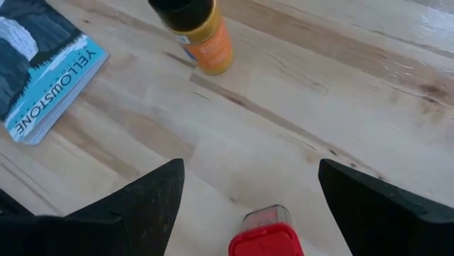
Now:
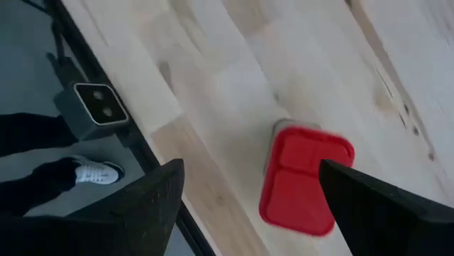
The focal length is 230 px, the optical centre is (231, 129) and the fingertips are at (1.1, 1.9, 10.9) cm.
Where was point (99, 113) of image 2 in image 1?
out of view
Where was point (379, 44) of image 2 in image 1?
[285, 120]
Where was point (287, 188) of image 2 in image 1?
out of view
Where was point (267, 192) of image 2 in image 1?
out of view
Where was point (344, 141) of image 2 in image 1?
[282, 225]
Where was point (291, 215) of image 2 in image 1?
out of view
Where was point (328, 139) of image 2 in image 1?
[268, 232]
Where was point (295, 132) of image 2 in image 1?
[240, 239]
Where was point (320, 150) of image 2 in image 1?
[266, 244]
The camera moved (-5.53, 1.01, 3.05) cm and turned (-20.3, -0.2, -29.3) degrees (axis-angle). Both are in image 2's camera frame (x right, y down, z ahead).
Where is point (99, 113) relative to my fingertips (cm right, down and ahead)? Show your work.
Match in image 1: out of view, so can't triangulate
Depth by eye: about 20.2 cm
Right of the camera = (x - centre x) * depth / focal length = (99 - 231) * 20.2 / 230 = -11.6 cm
Down from the camera = (y - centre y) * depth / focal length = (113 - 129) * 20.2 / 230 = -1.4 cm
From the fingertips = (right, down, depth) - fingertips = (-11.6, -1.4, 20.2) - (1.1, 1.9, 10.9) = (-12.7, -3.3, 9.3) cm
Between the fingers? no
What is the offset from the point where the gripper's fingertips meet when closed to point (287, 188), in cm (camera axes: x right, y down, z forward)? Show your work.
Match in image 1: out of view, so can't triangulate
Depth by eye: about 14.2 cm
Right of the camera = (x - centre x) * depth / focal length = (287 - 231) * 14.2 / 230 = 3.5 cm
Down from the camera = (y - centre y) * depth / focal length = (188 - 129) * 14.2 / 230 = 3.6 cm
From the fingertips = (right, down, depth) - fingertips = (3.5, 3.6, 14.2) - (1.1, 1.9, 10.9) = (2.4, 1.7, 3.3) cm
Between the fingers? no
